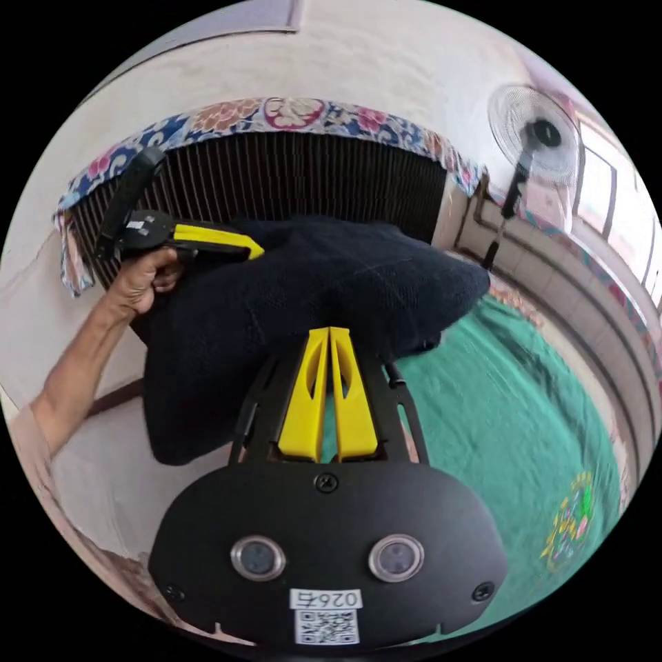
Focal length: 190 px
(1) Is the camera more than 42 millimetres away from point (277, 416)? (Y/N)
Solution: Y
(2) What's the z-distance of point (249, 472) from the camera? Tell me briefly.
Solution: I'd say 45 millimetres.
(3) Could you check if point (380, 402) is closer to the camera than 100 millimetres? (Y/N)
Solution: Y
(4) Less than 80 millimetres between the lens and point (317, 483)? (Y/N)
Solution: Y
